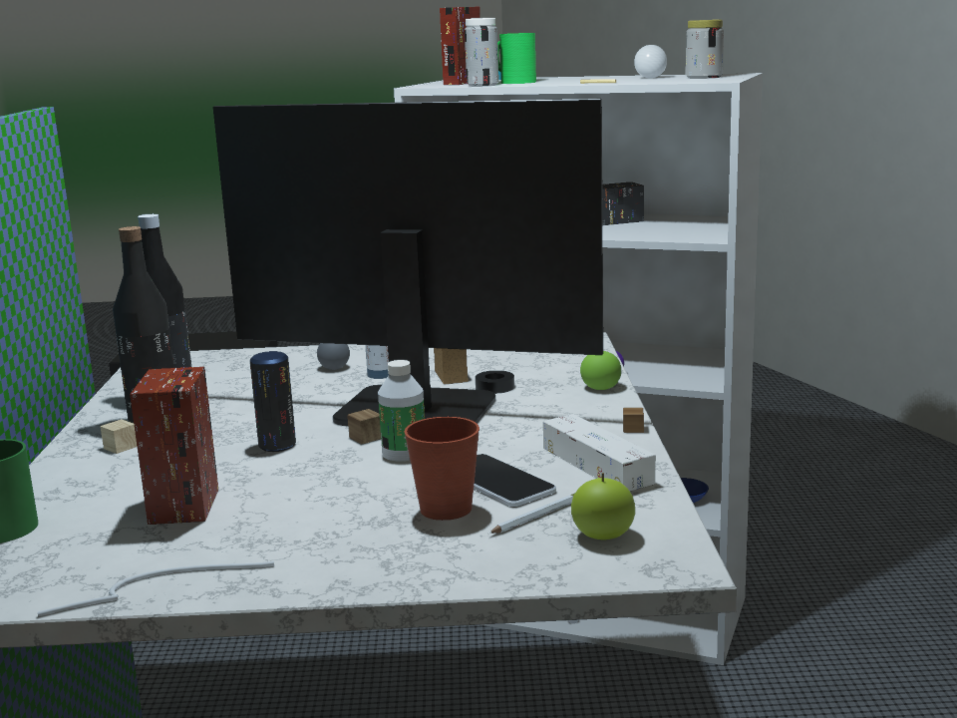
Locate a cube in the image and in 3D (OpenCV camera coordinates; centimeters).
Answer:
[633, 420], at (21.8, 8.6, 158.4)

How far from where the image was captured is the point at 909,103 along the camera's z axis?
3.544 m

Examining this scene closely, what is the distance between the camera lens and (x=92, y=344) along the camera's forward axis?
5.134 metres

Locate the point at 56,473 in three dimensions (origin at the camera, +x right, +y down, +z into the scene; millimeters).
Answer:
(-575, 155, 1530)

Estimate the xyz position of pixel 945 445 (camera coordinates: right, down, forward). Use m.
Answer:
(1.487, 0.275, 3.581)

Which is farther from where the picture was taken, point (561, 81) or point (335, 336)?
point (561, 81)

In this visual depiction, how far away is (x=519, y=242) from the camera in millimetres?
1591

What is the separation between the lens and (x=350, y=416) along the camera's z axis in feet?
5.246

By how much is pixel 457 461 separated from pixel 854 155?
2.923 metres

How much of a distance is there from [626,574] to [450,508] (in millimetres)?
243

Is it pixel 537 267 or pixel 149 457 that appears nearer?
pixel 149 457

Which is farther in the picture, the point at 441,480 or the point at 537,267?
the point at 537,267

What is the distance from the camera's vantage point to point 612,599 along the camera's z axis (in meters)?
1.157

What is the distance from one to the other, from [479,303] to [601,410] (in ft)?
0.809

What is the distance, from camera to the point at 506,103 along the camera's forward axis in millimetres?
1538

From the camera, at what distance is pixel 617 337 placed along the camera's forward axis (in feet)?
8.638

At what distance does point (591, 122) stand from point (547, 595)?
0.671 metres

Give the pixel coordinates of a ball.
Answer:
(333,355)

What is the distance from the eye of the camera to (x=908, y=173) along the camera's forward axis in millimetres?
3592
